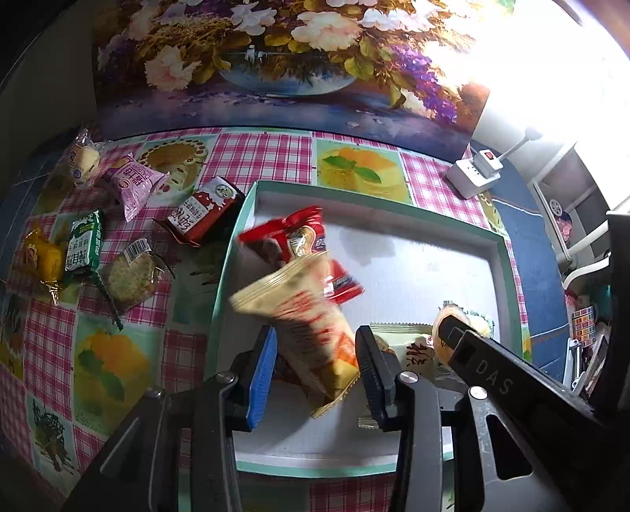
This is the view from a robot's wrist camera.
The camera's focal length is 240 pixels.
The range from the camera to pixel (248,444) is 14.6 centimeters.
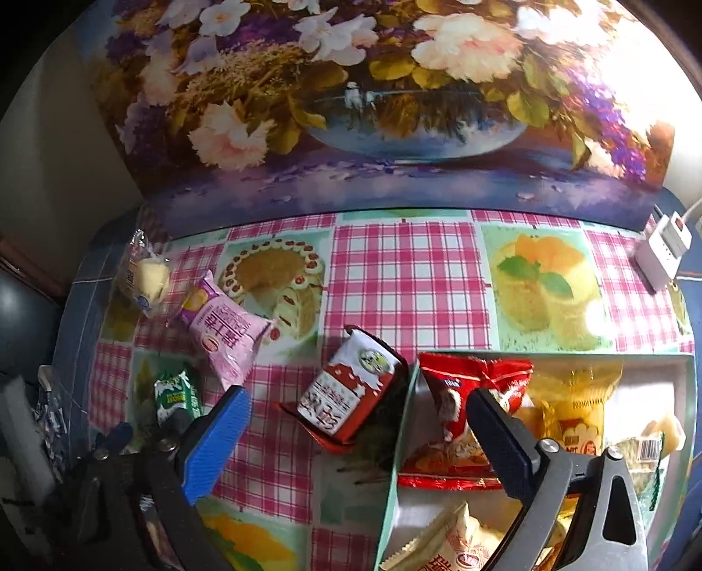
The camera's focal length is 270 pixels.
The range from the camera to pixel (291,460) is 17.0 centimeters.
